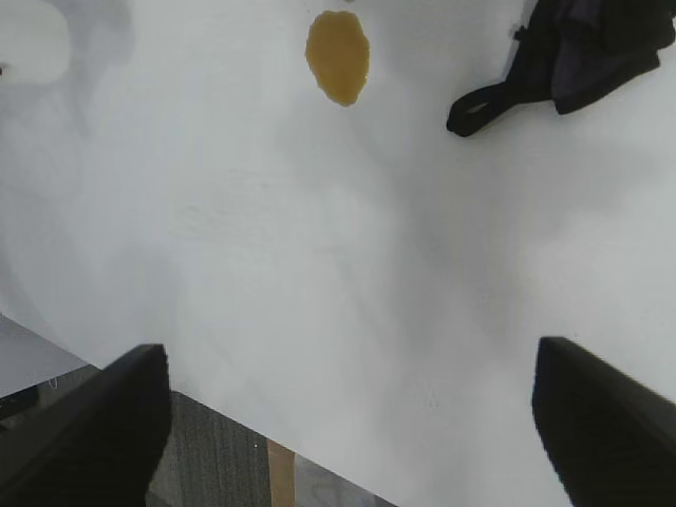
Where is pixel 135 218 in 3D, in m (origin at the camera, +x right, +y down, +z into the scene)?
(-0.182, -0.021, 0.481)

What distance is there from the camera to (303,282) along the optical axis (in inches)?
14.77

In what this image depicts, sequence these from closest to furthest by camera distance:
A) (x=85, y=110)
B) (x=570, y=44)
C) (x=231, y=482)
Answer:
(x=570, y=44)
(x=85, y=110)
(x=231, y=482)

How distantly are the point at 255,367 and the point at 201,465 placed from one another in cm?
160.8

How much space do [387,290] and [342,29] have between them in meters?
0.158

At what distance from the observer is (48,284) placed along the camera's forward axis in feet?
2.000

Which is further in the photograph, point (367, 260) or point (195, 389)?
point (195, 389)

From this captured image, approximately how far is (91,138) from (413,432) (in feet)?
1.260

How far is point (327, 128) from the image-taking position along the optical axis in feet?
1.114

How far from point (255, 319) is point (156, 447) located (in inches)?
11.76

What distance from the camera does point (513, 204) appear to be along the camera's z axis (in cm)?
27.8

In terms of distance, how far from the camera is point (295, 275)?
379mm

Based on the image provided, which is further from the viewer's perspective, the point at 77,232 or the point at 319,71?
the point at 77,232

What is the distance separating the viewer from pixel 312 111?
345 mm

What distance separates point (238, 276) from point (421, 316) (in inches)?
6.18

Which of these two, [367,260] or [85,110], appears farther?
[85,110]

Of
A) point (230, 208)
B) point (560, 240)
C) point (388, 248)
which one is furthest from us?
point (230, 208)

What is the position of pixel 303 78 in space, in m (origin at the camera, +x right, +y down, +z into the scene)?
(-0.024, -0.103, 0.344)

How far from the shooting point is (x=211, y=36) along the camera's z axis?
15.17 inches

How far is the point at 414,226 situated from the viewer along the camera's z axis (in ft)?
1.034

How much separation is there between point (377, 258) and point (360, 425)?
118mm

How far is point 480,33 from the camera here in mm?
271

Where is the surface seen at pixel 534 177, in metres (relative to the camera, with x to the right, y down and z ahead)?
(0.096, -0.032, 0.269)
